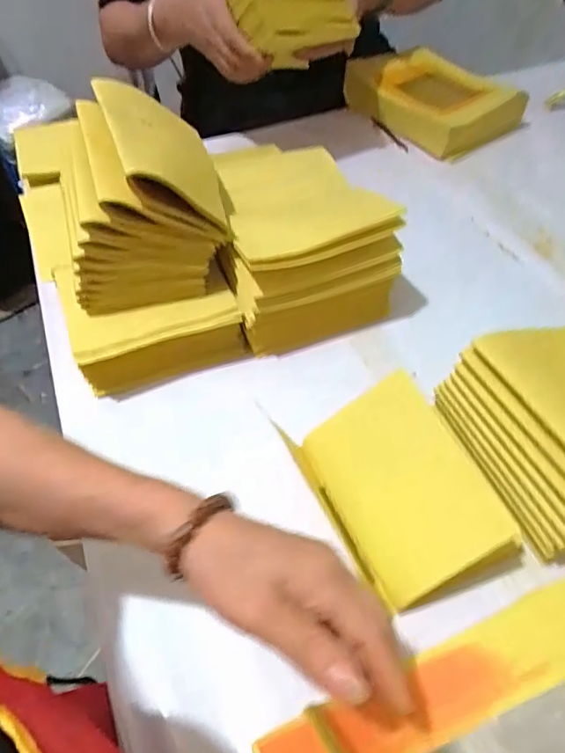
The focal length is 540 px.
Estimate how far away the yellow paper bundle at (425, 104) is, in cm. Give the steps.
Edges: (349, 60), (512, 131)
True span ≈ 27.4 cm
Span in the image = √((512 − 349)² + (131 − 60)²) = 178 px
Depth = focal length × true span ÷ span in the image = 540 × 27.4 ÷ 178 = 83.1 cm
